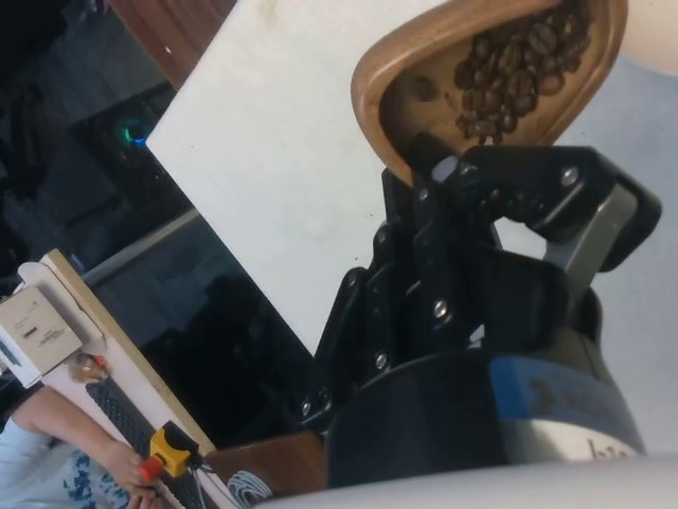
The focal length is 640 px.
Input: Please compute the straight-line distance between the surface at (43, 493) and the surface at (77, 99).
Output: 124 cm
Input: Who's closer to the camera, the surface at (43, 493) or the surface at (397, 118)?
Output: the surface at (397, 118)
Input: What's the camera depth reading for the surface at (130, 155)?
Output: 148 cm
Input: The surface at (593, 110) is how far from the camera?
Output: 41 cm
